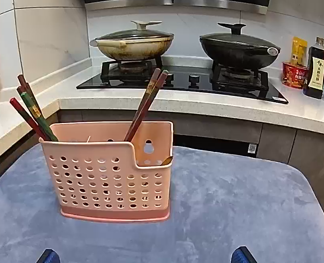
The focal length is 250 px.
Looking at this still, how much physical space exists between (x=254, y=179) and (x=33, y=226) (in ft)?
1.429

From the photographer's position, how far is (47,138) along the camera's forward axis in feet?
1.024

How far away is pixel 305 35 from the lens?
3.512 feet

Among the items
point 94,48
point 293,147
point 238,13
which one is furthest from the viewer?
point 94,48

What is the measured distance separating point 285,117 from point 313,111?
0.538ft

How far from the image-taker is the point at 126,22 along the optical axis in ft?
3.995

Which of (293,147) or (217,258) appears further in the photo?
(293,147)

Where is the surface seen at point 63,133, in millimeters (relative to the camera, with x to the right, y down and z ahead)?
(-152, -1, 367)

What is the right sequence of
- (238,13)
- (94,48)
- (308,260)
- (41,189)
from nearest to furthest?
1. (308,260)
2. (41,189)
3. (238,13)
4. (94,48)

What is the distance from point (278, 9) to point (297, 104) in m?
0.598

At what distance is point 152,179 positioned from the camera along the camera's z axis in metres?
0.340

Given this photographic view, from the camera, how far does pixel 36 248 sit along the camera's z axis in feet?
1.009

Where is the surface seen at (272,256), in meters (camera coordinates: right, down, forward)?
(0.169, 0.177, 0.306)

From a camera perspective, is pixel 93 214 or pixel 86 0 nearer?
pixel 93 214

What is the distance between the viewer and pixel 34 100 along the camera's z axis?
0.290 meters

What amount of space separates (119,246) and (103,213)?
6.4 cm

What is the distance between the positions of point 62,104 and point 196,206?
0.602 meters

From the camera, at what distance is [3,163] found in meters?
0.543

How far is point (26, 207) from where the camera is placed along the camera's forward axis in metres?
0.389

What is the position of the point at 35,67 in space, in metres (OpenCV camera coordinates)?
(-0.479, -0.273, 0.858)

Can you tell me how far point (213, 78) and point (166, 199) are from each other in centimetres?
66.8

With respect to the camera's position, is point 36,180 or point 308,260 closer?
point 308,260

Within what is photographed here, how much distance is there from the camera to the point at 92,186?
34.2 centimetres
